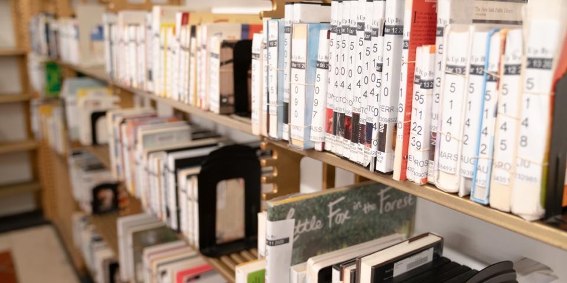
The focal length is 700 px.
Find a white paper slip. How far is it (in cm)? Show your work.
Position in the image: (507, 122)
Edges: (498, 209), (517, 28)
Apparent size = sqrt((517 - 498)^2 + (209 - 28)^2) = 182 px
Real size ≈ 20.8 cm
Distance = focal length * real size / apparent size = 700 * 20.8 / 182 = 80.0 cm
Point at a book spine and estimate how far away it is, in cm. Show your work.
Position in the image: (534, 118)
Edges: (525, 217), (543, 19)
Apparent size = sqrt((543 - 525)^2 + (217 - 19)^2) = 199 px
Real size ≈ 22.1 cm
Distance = focal length * real size / apparent size = 700 * 22.1 / 199 = 77.7 cm
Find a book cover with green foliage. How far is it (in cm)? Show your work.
Position in the image: (342, 217)
Edges: (266, 230), (414, 206)
Apparent size = sqrt((414 - 266)^2 + (230 - 206)^2) = 150 px
Real size ≈ 25.1 cm
Distance = focal length * real size / apparent size = 700 * 25.1 / 150 = 117.1 cm
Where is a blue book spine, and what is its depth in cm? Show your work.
Position in the image: (485, 130)
Edges: (480, 203), (493, 28)
Apparent size = sqrt((493 - 480)^2 + (203 - 28)^2) = 175 px
Real size ≈ 20.7 cm
Distance = focal length * real size / apparent size = 700 * 20.7 / 175 = 82.8 cm
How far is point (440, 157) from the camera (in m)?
0.863
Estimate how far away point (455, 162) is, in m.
0.850
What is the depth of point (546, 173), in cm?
77.9
